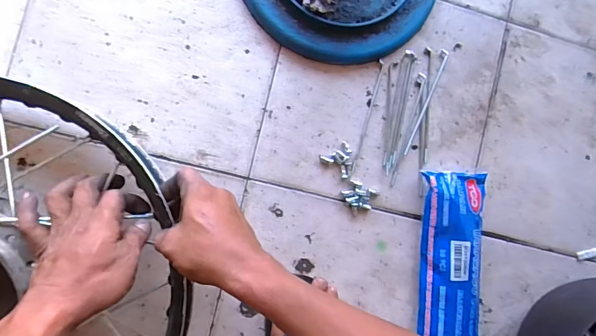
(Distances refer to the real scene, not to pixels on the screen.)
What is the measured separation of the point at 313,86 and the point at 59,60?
30.6cm

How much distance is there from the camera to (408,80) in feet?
1.737

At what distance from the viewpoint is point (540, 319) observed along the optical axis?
477mm

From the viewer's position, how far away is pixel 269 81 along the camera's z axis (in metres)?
0.504

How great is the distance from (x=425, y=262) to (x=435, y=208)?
0.071m

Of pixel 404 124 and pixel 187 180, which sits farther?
pixel 404 124

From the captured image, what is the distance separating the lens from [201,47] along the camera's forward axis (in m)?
0.492

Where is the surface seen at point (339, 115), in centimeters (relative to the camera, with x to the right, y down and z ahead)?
(5.5, -6.9, 51.6)

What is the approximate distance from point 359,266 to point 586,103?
40.3cm

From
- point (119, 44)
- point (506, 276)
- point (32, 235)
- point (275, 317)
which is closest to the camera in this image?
point (275, 317)

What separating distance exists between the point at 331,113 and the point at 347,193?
0.347 feet

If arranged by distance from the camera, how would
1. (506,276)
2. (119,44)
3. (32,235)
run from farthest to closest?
(506,276) > (119,44) > (32,235)

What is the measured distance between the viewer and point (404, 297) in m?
0.522

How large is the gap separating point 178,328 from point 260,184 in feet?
0.614

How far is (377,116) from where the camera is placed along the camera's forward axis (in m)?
0.523

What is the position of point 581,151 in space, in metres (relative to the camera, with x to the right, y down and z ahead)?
(0.401, -0.024, 0.560)

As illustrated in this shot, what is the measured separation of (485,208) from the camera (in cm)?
54.0

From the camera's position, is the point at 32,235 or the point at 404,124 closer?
the point at 32,235

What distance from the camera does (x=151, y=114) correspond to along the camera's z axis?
483mm

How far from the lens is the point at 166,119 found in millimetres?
485

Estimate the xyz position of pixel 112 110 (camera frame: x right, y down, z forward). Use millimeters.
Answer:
(-223, -69, 475)

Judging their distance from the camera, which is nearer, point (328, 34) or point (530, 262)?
point (328, 34)

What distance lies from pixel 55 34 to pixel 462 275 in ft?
1.899
